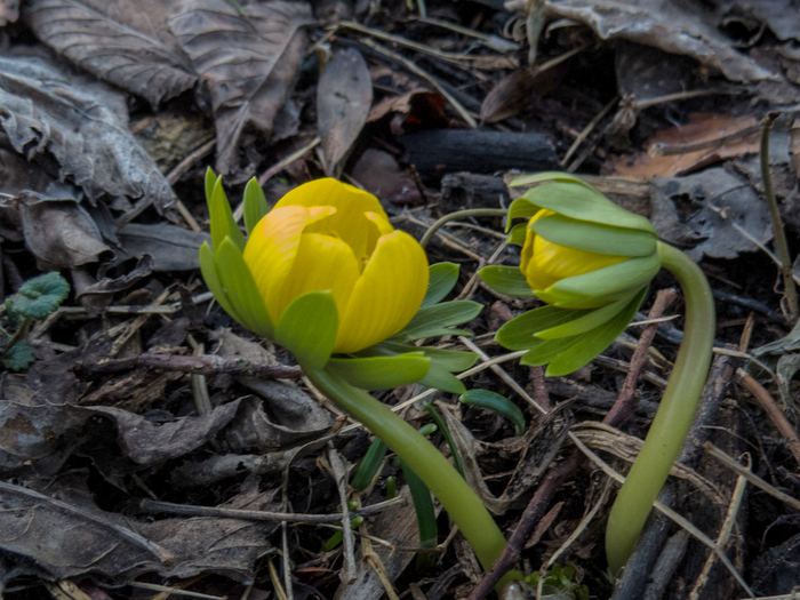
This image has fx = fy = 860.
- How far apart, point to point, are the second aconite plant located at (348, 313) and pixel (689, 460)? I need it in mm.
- 60 millimetres
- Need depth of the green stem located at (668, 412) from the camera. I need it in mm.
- 112 millimetres
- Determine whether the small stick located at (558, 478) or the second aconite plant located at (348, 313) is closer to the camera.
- the second aconite plant
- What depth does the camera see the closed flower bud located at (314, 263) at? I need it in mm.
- 107 millimetres
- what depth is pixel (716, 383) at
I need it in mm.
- 134 millimetres
